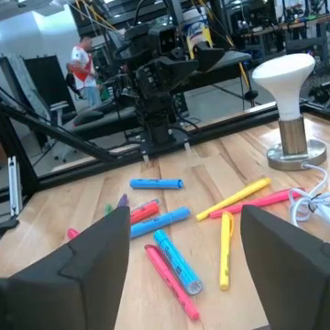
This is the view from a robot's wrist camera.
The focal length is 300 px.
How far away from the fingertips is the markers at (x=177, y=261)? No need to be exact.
Roughly 10 in
